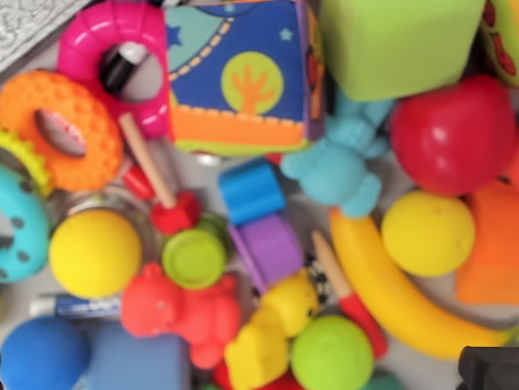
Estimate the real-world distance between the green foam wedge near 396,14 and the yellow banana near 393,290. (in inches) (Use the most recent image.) Close to 7.9 in.
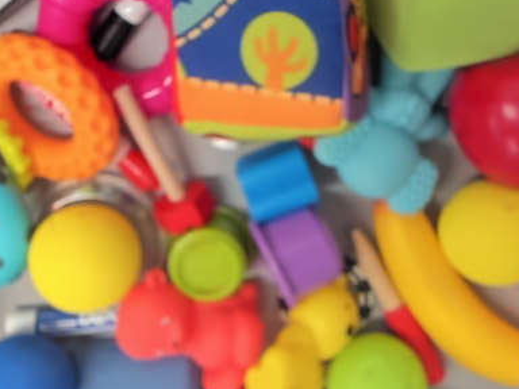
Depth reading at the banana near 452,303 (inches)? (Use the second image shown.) It's 16.2 in away.
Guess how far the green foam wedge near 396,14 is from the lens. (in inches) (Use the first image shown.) Maybe 12.5 in.
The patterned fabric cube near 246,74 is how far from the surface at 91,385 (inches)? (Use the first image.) 10.7 in or so.
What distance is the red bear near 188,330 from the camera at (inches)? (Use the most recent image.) The red bear near 188,330 sits about 16.0 in away.
